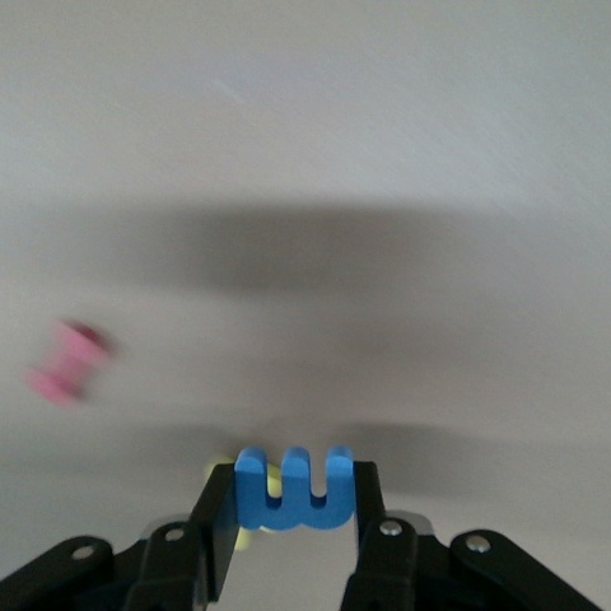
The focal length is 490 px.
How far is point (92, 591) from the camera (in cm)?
10.2
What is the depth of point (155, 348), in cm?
18.0
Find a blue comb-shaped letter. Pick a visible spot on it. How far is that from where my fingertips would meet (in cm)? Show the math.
Where the fingertips would meet: pixel (294, 486), depth ≈ 16.4 cm
Blue comb-shaped letter: pixel (297, 508), depth ≈ 14.5 cm
Forward = object depth - fingertip depth = 14.5 - 16.4 = -1.9 cm
Right of the fingertips ≈ 0.2 cm
Down from the fingertips ≈ 0.0 cm
Distance = √(forward² + right² + down²) = √((-1.9)² + 0.2² + 0.0²) = 1.9 cm
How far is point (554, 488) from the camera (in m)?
0.175
